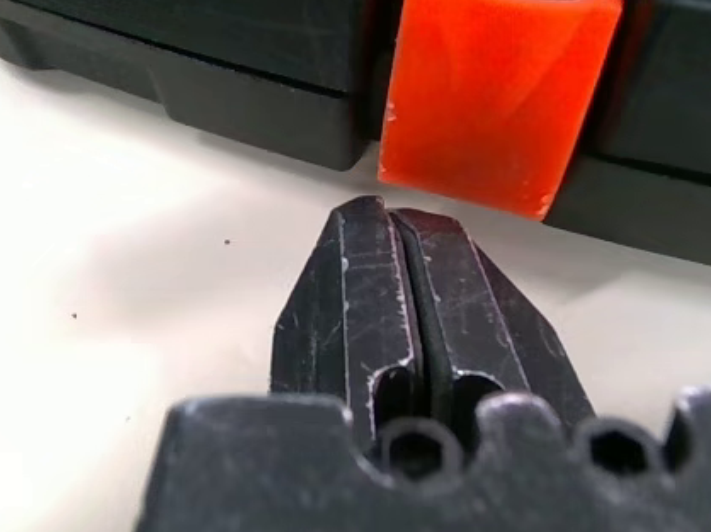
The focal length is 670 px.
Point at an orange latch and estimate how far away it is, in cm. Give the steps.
Pixel: (494, 80)
Opposite edges: (392, 66), (591, 105)
Size in pixels = sqrt((591 - 392)^2 + (105 - 66)^2) = 203 px
True size ≈ 2.8 cm
Distance = focal length * true size / size in pixels = 670 * 2.8 / 203 = 9.2 cm
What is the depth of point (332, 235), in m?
0.083
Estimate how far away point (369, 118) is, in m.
0.115
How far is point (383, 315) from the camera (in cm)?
6.5
